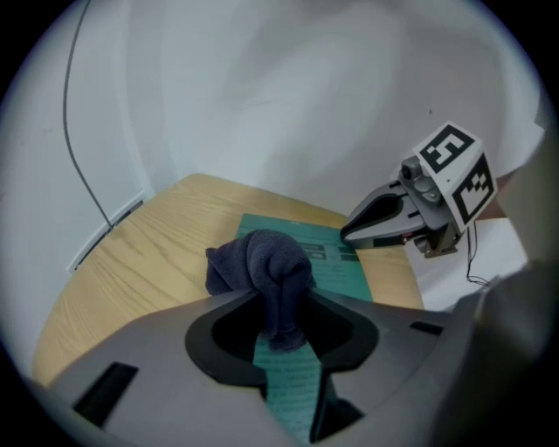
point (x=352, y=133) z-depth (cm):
19
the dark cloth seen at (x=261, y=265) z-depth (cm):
10
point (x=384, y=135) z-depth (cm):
18
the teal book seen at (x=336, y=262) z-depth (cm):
16
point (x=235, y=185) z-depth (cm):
32
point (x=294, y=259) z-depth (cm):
10
